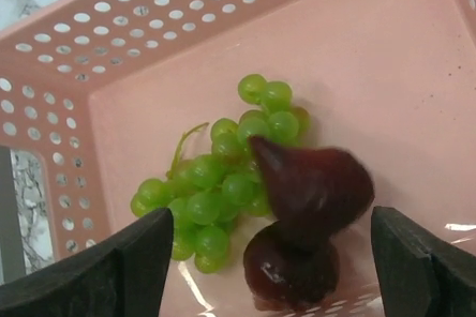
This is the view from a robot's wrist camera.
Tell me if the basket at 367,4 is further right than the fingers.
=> yes
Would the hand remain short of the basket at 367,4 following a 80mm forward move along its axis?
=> yes
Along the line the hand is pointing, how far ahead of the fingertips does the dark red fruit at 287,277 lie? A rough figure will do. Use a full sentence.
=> In the gripper's forward direction, the gap from the tips to the dark red fruit at 287,277 measures 0.01m.
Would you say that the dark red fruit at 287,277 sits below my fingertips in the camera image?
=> Yes.
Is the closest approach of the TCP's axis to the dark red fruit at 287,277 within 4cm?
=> no
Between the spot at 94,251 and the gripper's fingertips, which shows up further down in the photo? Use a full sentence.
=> In the photo, the spot at 94,251 appears further down.
